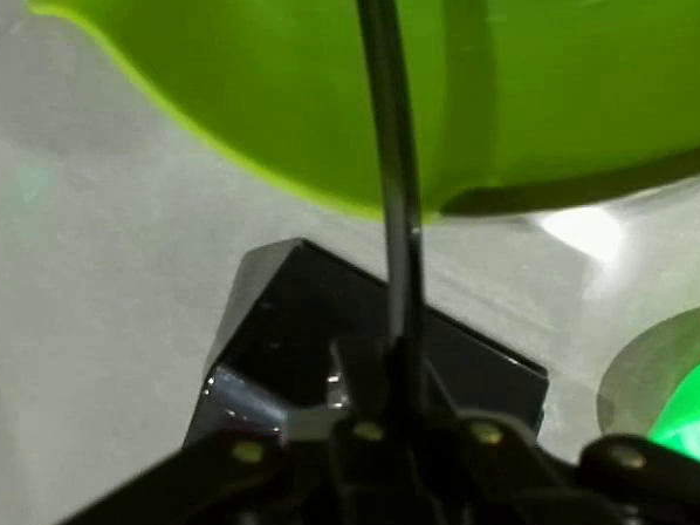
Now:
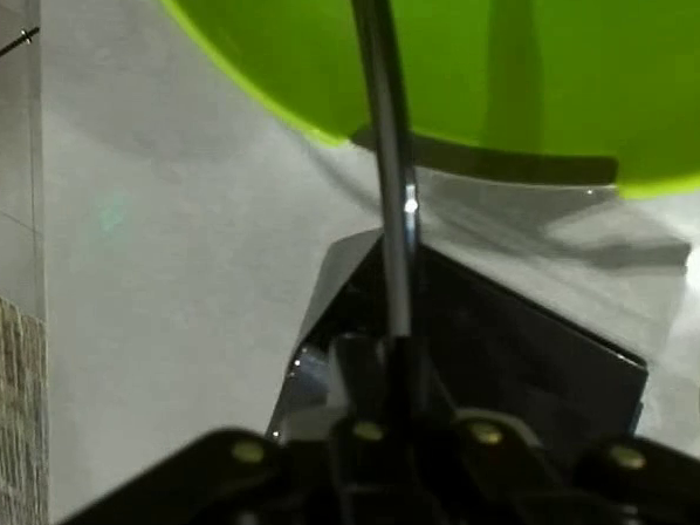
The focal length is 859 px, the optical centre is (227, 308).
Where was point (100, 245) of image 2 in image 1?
[12, 247]
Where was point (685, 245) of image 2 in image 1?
[580, 262]
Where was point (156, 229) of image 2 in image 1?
[69, 232]
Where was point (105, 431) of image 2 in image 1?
[24, 428]
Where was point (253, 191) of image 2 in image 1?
[166, 199]
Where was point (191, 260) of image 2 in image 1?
[105, 264]
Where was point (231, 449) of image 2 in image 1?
on the gripper
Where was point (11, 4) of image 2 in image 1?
out of view
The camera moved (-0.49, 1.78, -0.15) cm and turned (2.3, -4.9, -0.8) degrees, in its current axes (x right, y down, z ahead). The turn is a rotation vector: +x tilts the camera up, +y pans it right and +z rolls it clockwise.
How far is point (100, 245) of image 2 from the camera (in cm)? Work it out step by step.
Same point in image 1: (12, 247)
Lens distortion: small
Without the rotation = (12, 247) rotated by (-2.3, 4.9, 0.8) degrees = (90, 280)
Disparity in y = 280 − 245 = 35 px
Pixels from centre = 280 − 308 = -28 px
Depth = (focal length × move down − pixels from centre × move ahead) / disparity = (859 × 1.78 − (-28) × (-0.15)) / 35 = (1529.02 − 4.2) / 35 = 1524.82 / 35 = 43.6 cm
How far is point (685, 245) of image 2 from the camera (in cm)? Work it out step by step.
Same point in image 1: (580, 262)
Lens distortion: small
Without the rotation = (580, 262) rotated by (-2.3, 4.9, 0.8) degrees = (669, 301)
Disparity in y = 301 − 245 = 56 px
Pixels from centre = 301 − 308 = -7 px
Depth = (focal length × move down − pixels from centre × move ahead) / disparity = (859 × 1.78 − (-7) × (-0.15)) / 56 = (1529.02 − 1.05) / 56 = 1527.97 / 56 = 27.3 cm
